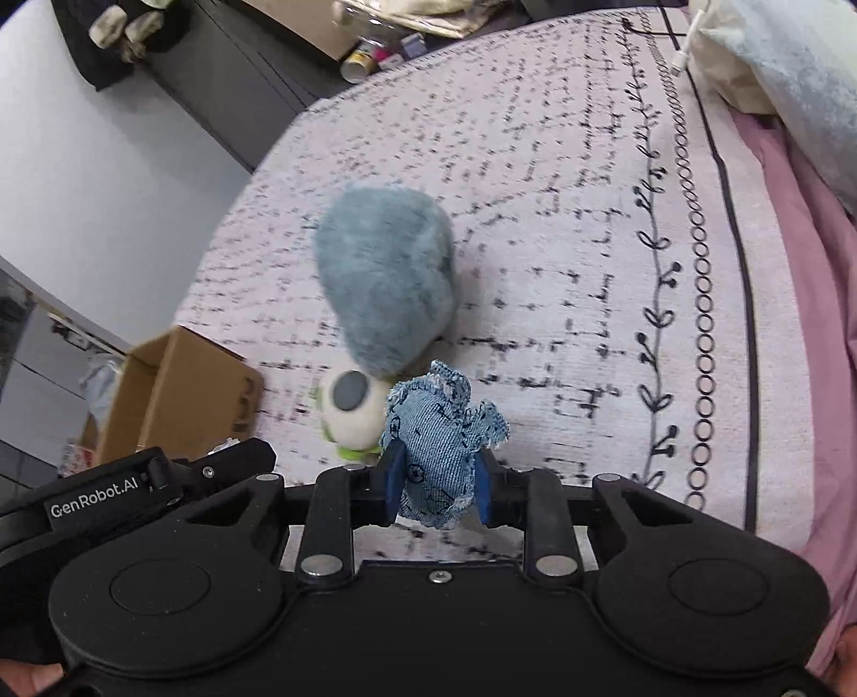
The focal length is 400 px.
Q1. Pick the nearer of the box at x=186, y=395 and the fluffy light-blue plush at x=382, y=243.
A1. the fluffy light-blue plush

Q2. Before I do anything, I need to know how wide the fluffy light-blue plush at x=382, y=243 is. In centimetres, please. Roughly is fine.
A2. about 6 cm

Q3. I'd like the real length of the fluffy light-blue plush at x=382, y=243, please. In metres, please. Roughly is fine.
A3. about 0.09 m

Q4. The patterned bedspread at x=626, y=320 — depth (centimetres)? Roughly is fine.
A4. about 18 cm

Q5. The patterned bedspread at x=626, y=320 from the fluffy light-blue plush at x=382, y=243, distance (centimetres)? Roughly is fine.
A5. about 12 cm

